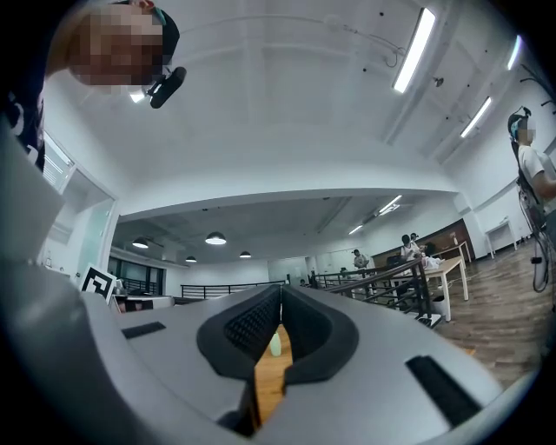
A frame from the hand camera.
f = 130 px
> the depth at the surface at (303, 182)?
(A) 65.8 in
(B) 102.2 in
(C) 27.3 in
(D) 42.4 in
A
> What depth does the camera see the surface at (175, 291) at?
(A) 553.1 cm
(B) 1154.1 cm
A
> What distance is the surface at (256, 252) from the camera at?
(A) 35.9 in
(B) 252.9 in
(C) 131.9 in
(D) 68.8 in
B
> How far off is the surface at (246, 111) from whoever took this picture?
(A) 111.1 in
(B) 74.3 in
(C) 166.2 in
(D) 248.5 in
B
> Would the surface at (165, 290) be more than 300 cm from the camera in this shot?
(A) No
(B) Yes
B
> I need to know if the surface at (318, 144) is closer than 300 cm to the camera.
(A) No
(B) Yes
B
